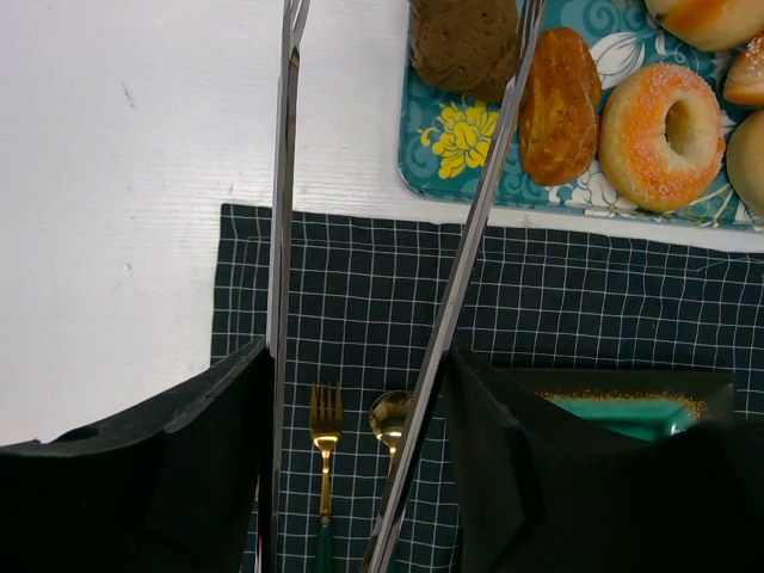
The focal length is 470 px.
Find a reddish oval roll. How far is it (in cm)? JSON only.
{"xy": [556, 96], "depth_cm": 30.5}
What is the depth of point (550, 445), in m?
0.062
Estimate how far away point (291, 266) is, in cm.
33.2
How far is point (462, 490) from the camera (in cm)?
11.3
